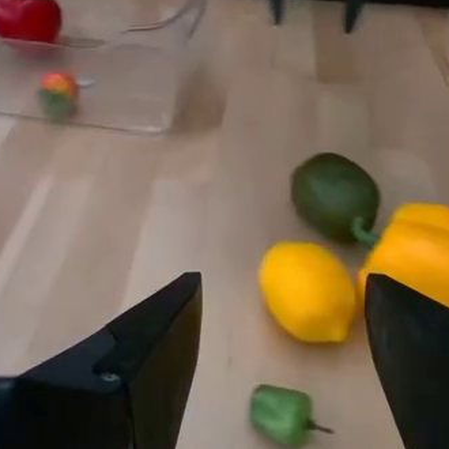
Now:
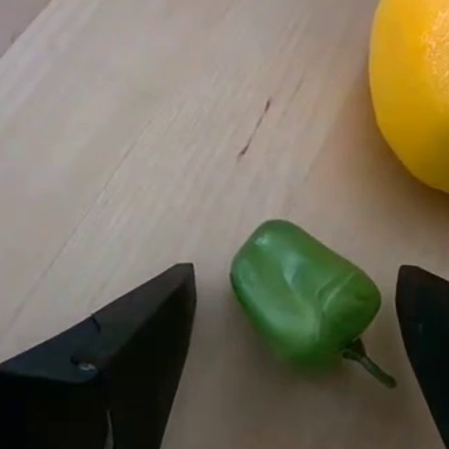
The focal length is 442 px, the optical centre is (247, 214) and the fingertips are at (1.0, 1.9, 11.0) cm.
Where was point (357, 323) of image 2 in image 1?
[307, 412]
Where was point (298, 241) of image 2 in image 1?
[272, 390]
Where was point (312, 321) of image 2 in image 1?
[289, 419]
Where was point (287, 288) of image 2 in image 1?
[273, 411]
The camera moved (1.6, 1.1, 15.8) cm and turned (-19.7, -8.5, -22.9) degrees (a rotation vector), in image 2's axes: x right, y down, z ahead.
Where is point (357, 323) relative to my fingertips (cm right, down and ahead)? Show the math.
In image 1: (307, 412)
Lens distortion: too large to triangulate
Estimated depth ≈ 9.8 cm
Right of the camera = (x - centre x) * depth / focal length = (357 - 247) * 9.8 / 442 = 2.4 cm
Down from the camera = (y - centre y) * depth / focal length = (323 - 214) * 9.8 / 442 = 2.4 cm
From the fingertips = (right, down, depth) - fingertips = (2.4, 2.4, 9.8) - (1.0, 1.9, 11.0) = (1.4, 0.5, -1.2) cm
Would the fingertips close on that exact spot? yes
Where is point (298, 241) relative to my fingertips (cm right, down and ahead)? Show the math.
In image 1: (272, 390)
Lens distortion: small
Corrected for the turn = (272, 390) rotated by (19.7, 8.5, 22.9) degrees = (296, 243)
Parallax in x = 296 - 298 = -2 px, too small to triangulate
Estimated depth ≈ 10.7 cm
Right of the camera = (x - centre x) * depth / focal length = (298 - 247) * 10.7 / 442 = 1.2 cm
Down from the camera = (y - centre y) * depth / focal length = (241 - 214) * 10.7 / 442 = 0.7 cm
From the fingertips = (right, down, depth) - fingertips = (1.2, 0.7, 10.7) - (1.0, 1.9, 11.0) = (0.2, -1.2, -0.3) cm
Would the fingertips close on that exact spot? maybe
